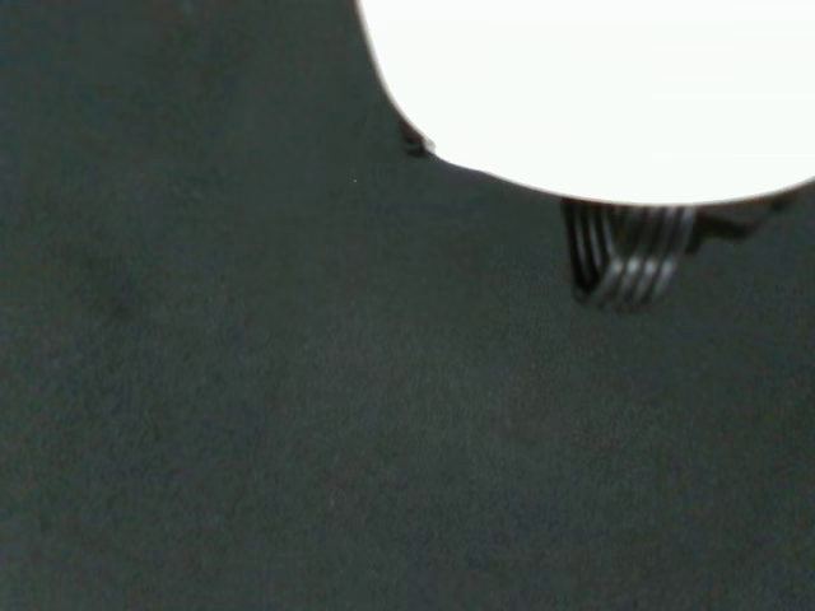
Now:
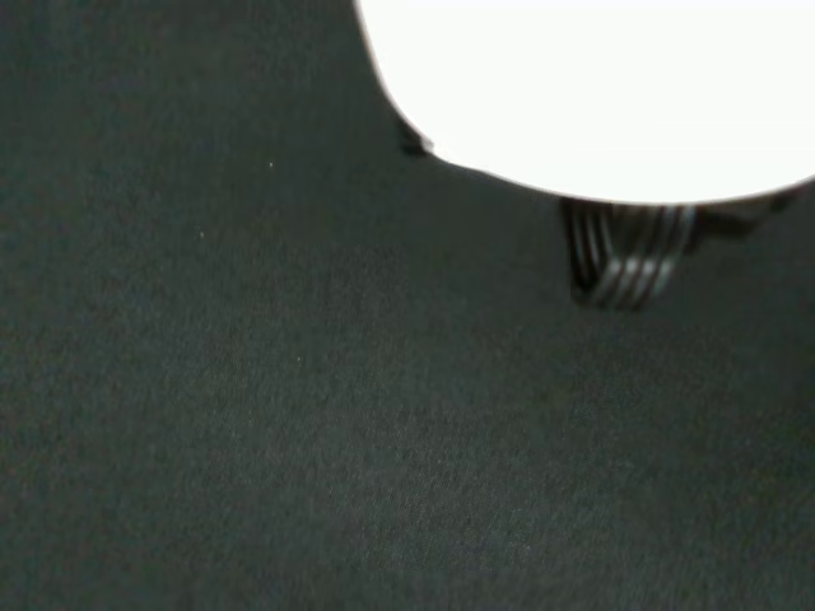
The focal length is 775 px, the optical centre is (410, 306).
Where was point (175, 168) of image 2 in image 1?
[338, 127]
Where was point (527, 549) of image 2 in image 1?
[605, 440]
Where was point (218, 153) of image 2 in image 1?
[373, 115]
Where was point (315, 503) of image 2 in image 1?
[433, 396]
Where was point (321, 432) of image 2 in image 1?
[441, 338]
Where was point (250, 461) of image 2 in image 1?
[383, 360]
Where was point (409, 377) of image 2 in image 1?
[514, 296]
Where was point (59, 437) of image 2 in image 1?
[234, 335]
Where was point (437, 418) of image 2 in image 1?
[535, 330]
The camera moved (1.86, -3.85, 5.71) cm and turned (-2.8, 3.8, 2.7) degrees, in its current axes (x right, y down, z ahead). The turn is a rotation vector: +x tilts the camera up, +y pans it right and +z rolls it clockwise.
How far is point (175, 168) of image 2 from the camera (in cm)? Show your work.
Match in image 1: (338, 127)
Lens distortion: small
Without the rotation = (338, 127) rotated by (2.8, -3.8, -2.7) degrees = (275, 90)
Shift in x = 275 - 175 = 100 px
Pixels from centre = 275 - 410 = -135 px
Depth = (focal length * move right - pixels from centre * move ahead) / shift = (775 * 1.86 - (-135) * 5.71) / 100 = (1441.5 - (-770.85)) / 100 = 2212.35 / 100 = 22.1 cm
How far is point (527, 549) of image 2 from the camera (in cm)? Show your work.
Match in image 1: (605, 440)
Lens distortion: small
Without the rotation = (605, 440) rotated by (2.8, -3.8, -2.7) degrees = (555, 392)
Shift in y = 392 - 549 = -157 px
Pixels from centre = 392 - 306 = 86 px
Depth = (focal length * move down - pixels from centre * move ahead) / shift = (775 * (-3.85) - 86 * 5.71) / (-157) = (-2983.75 - 491.06) / (-157) = -3474.81 / (-157) = 22.1 cm
